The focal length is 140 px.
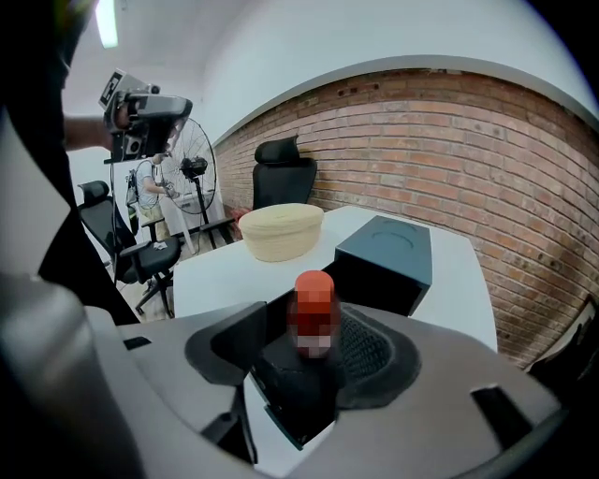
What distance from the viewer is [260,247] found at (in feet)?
0.98

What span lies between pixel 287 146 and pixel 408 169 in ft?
2.10

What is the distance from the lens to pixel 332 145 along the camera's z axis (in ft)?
2.35

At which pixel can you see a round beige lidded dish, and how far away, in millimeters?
(282,231), 288 millimeters

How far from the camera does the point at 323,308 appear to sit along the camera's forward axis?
0.368ft

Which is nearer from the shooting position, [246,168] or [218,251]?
[218,251]

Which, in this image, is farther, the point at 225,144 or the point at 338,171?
the point at 225,144

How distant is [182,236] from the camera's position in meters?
2.24

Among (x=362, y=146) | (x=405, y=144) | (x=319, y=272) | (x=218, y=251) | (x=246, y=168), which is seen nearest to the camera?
(x=319, y=272)

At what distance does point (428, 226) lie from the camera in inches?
19.15

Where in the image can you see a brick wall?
[468, 160]

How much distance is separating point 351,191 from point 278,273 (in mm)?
652

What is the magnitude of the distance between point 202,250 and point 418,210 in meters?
2.43

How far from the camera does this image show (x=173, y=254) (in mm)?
910

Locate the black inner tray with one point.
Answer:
(298, 398)

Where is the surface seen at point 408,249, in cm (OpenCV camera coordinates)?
(19.2, 2.0, 21.4)

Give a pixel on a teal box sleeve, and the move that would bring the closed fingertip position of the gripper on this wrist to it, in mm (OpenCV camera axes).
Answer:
(388, 252), offset (155, -29, 105)

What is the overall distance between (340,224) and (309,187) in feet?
1.23

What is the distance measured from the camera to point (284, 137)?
3.089 ft

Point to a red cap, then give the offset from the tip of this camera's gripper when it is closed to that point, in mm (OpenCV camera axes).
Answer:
[315, 291], offset (20, -10, 3)

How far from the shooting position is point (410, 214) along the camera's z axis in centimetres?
56.1

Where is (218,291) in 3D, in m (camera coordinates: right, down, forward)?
(-0.152, 0.101, 0.236)
